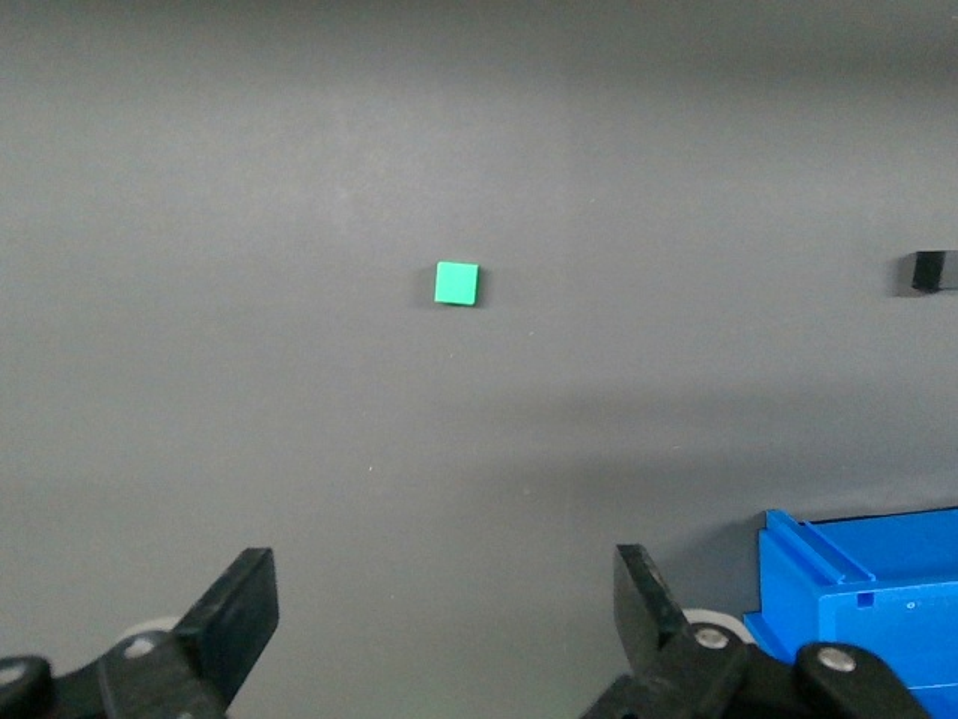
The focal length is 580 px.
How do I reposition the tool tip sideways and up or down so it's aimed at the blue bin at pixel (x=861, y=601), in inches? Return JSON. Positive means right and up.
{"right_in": 12.1, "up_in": -5.8}

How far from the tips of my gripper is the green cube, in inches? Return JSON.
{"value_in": 15.1}

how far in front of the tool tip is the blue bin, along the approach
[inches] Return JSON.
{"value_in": 10.8}

